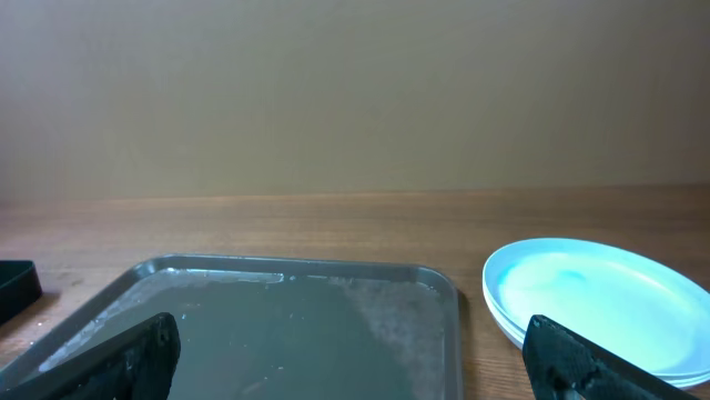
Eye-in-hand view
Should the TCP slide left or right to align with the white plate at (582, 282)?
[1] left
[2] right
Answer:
[2]
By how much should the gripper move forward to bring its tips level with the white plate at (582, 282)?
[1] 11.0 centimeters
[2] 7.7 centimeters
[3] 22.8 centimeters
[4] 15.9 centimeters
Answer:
[3]
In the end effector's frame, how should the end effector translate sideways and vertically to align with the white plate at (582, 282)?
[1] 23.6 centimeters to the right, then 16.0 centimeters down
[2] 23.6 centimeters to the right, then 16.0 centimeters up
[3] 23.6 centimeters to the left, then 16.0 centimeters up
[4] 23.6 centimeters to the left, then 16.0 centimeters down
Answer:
[1]
